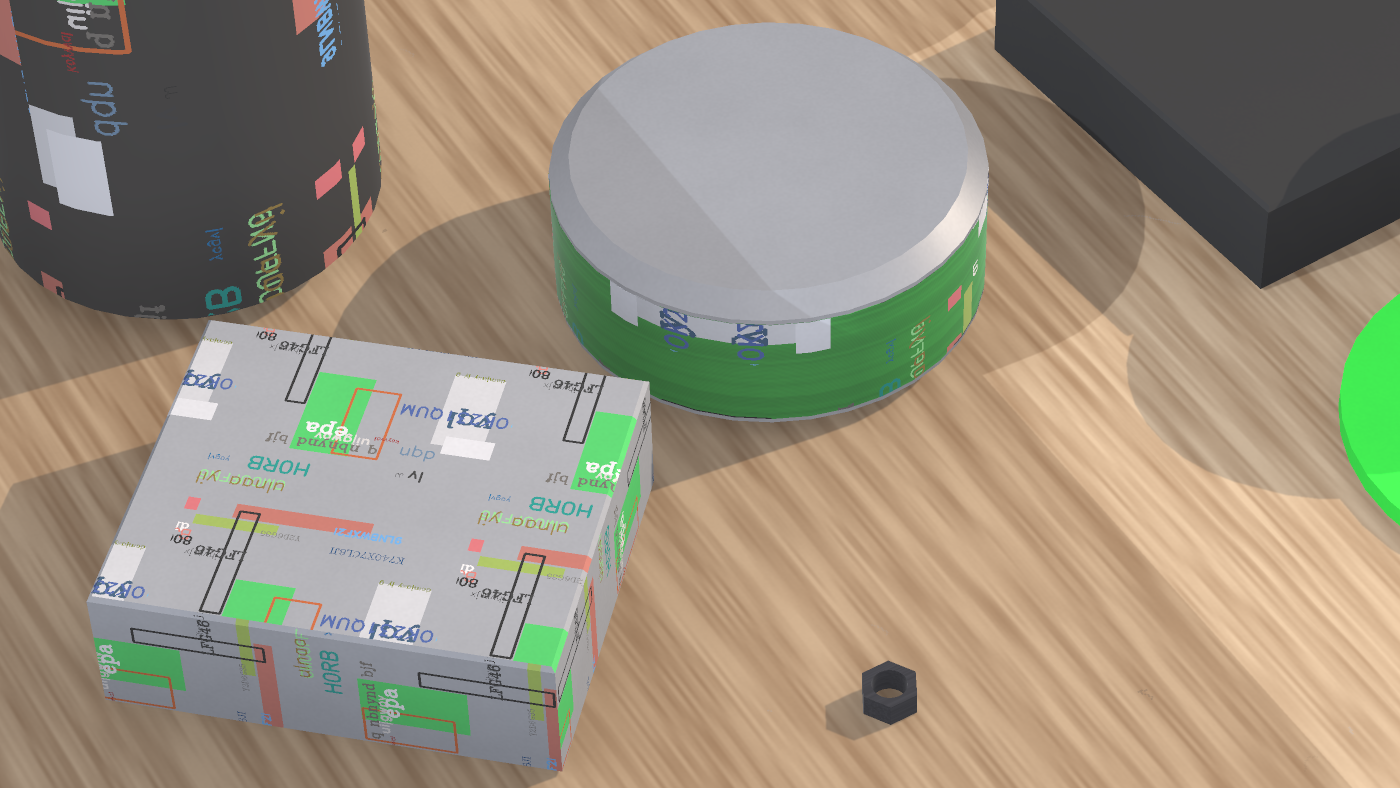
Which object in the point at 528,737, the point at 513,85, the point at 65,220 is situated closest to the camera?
the point at 528,737

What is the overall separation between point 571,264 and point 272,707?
10.9 cm

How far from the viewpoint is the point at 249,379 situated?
763mm

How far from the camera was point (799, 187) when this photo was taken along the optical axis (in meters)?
0.786

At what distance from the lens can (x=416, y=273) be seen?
2.701 ft

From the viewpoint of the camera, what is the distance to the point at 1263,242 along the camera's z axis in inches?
31.67

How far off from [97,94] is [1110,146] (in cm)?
20.9

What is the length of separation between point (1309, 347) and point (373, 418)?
0.185 meters

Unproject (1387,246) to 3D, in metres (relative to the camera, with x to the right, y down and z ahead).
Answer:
(0.137, -0.029, 0.822)

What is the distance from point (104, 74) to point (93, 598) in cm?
10.2

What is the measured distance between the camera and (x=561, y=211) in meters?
0.788

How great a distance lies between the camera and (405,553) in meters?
0.732

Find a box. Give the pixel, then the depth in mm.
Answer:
(377, 544), 733 mm

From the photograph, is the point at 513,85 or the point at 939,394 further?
the point at 513,85

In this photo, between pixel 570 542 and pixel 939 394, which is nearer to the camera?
pixel 570 542

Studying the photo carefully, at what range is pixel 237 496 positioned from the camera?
743mm

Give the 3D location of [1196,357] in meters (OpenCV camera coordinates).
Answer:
(0.097, -0.007, 0.801)

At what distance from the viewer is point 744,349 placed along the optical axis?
2.535ft

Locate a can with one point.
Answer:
(769, 221)
